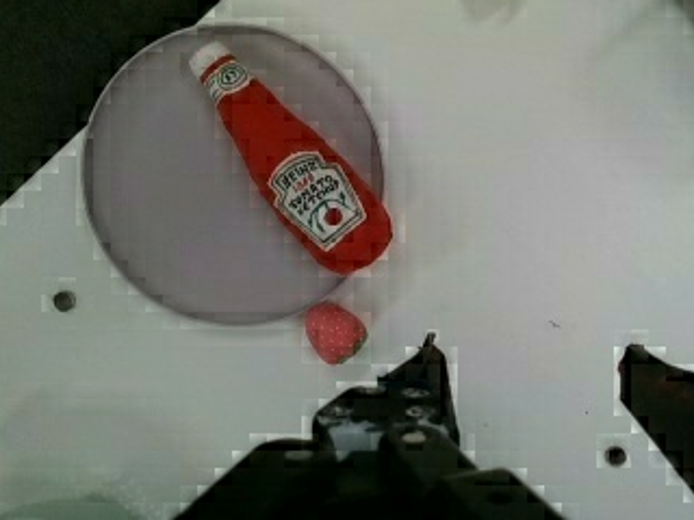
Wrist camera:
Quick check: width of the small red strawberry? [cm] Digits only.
4.8
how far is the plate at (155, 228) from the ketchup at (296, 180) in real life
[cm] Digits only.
13.9
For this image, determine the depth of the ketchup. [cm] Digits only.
48.8
